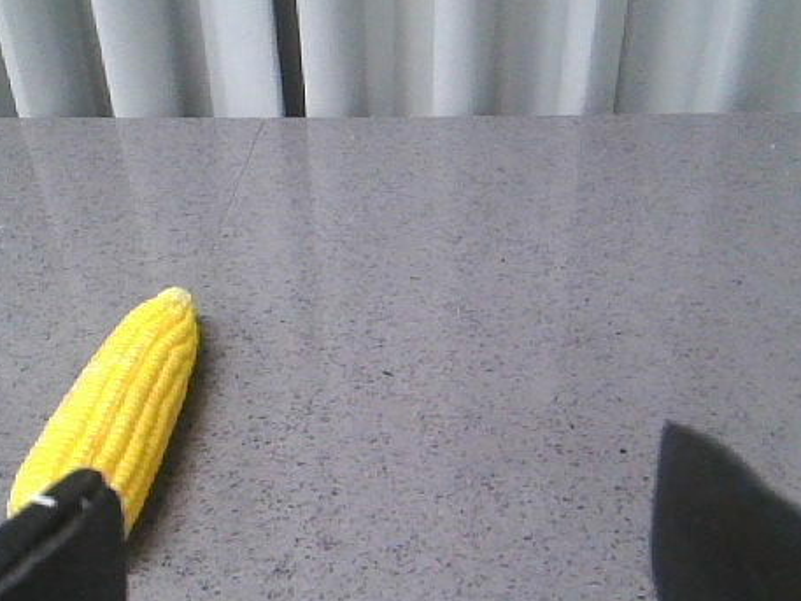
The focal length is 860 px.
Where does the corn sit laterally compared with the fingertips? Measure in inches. left 4.6 inches
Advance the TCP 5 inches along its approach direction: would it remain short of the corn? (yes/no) yes
